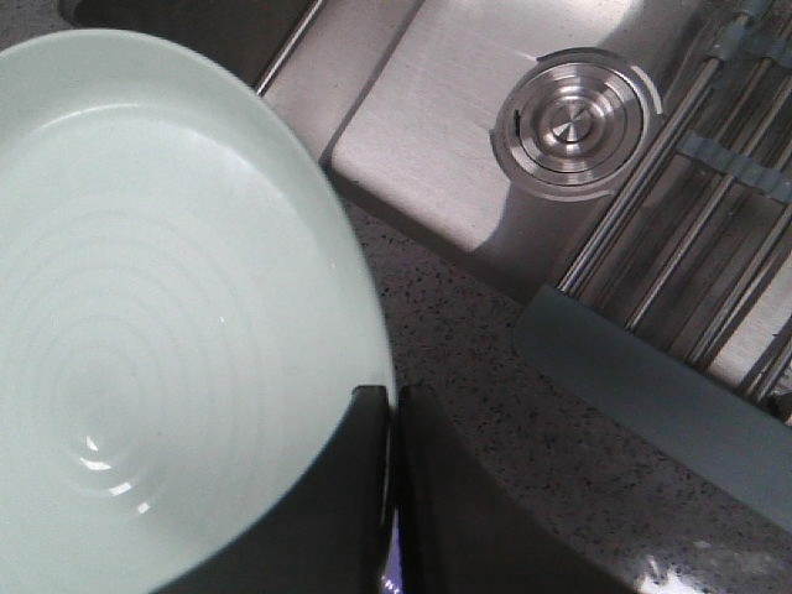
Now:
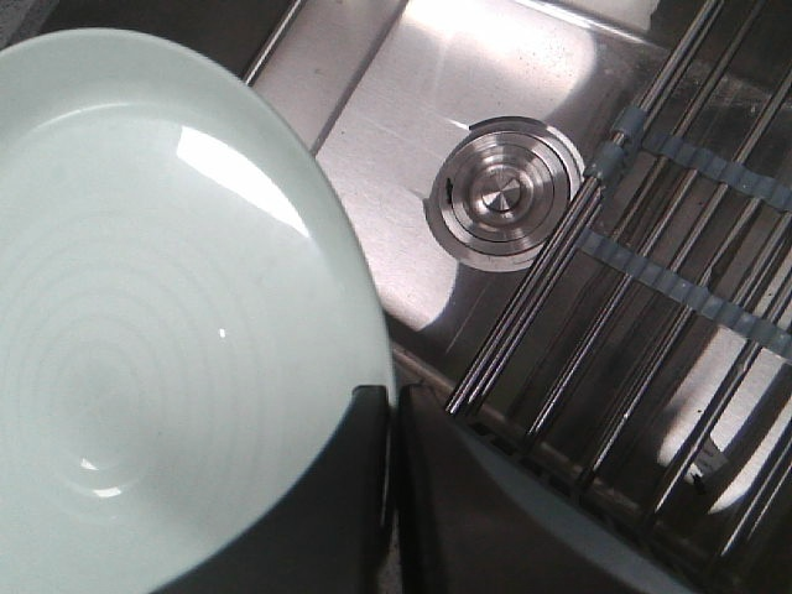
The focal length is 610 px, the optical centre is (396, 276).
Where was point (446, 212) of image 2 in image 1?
[513, 143]
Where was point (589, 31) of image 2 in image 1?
out of view
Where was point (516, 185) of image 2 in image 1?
[587, 115]
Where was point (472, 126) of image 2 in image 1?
[541, 58]
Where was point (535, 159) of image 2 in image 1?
[606, 90]
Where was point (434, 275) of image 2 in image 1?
[501, 206]
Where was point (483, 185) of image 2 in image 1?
[552, 116]
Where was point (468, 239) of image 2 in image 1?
[536, 170]
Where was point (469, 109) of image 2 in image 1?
[538, 41]
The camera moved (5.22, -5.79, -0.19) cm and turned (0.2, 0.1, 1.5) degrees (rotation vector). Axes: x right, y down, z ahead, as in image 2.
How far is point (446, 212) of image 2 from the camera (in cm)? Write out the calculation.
Same point in image 1: (513, 143)
Lens distortion: small
With the camera's turn undone = (513, 143) rotated by (-0.2, -0.1, -1.5) degrees = (508, 142)
Disparity in y = 142 - 212 = -70 px
Pixels from centre = 142 - 276 = -134 px
Depth = (focal length × move down - pixels from centre × move ahead) / disparity = (610 × (-5.79) - (-134) × (-0.19)) / (-70) = (-3531.9 - 25.46) / (-70) = -3557.36 / (-70) = 50.8 cm
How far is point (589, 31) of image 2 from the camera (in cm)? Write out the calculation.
Same point in image 1: out of view, so can't triangulate
Depth by eye ≈ 51.5 cm
